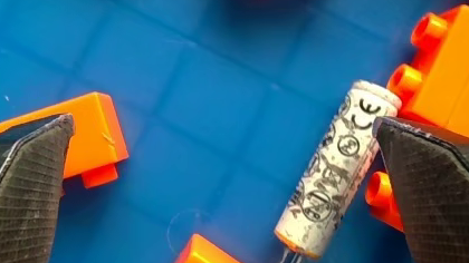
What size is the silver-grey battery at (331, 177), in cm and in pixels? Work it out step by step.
Actual size ≈ 5.1 cm
Opposite edges: (293, 249), (380, 87)
Size in the image = √((380 − 293)² + (249 − 87)²) = 184 px
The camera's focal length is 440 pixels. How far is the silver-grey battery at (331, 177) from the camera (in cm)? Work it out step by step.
Distance = focal length × actual size ÷ size in the image = 440 × 5.1 ÷ 184 = 12.2 cm
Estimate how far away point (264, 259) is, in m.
0.132
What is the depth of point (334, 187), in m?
0.120
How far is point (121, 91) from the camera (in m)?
0.136
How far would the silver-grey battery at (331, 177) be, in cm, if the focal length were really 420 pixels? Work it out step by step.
Distance = focal length × actual size ÷ size in the image = 420 × 5.1 ÷ 184 = 11.6 cm
